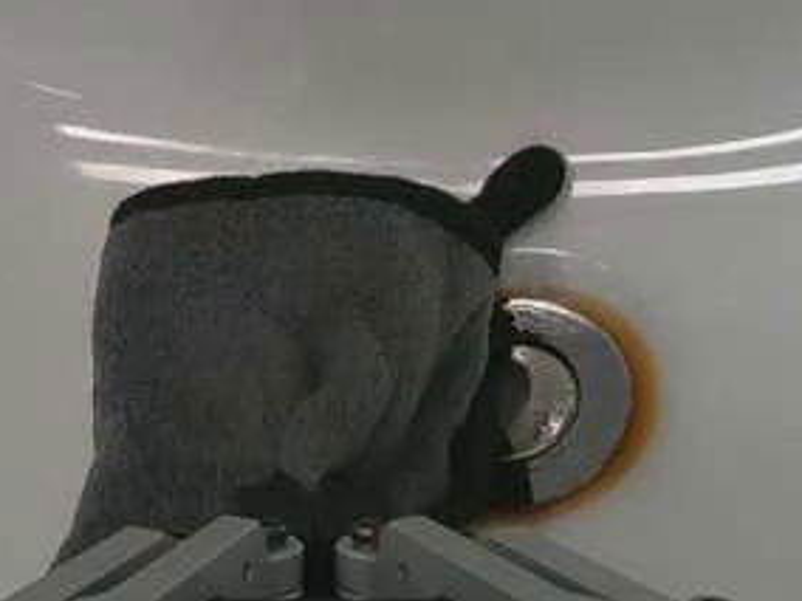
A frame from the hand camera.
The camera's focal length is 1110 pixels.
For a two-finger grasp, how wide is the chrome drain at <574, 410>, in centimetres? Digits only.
2.6
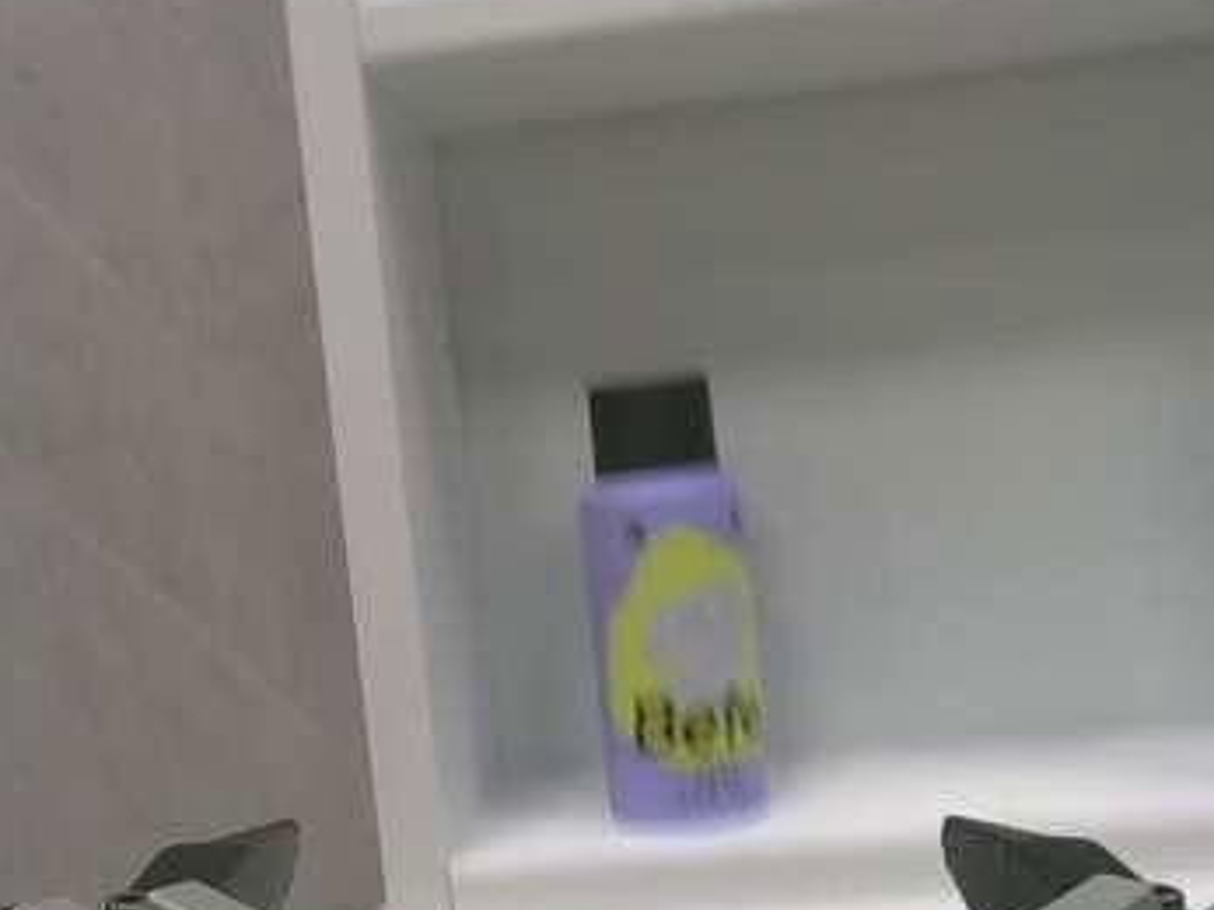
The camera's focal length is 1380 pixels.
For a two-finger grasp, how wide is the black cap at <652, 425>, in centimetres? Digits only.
2.4
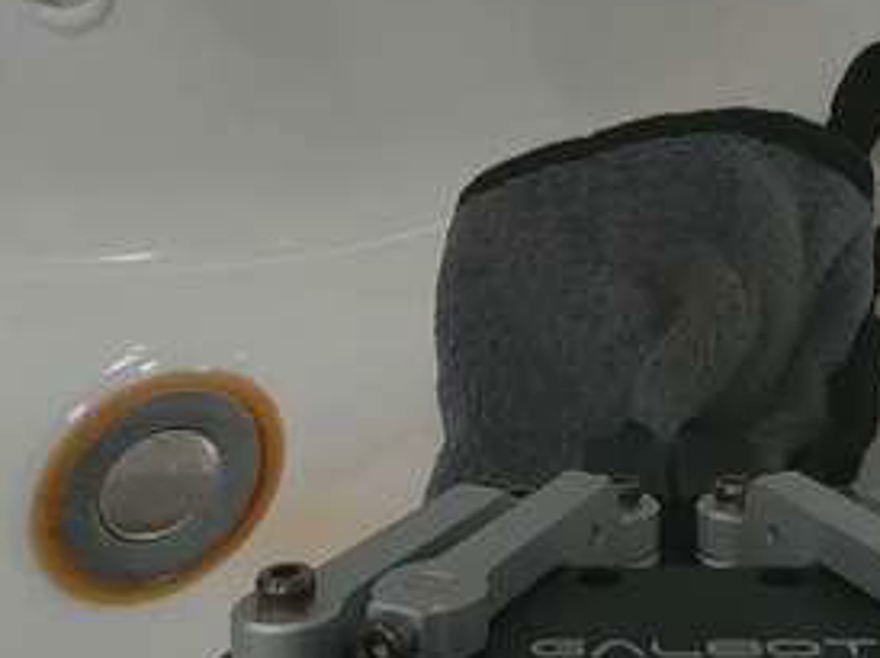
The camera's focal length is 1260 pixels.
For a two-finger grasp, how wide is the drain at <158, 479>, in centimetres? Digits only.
6.9
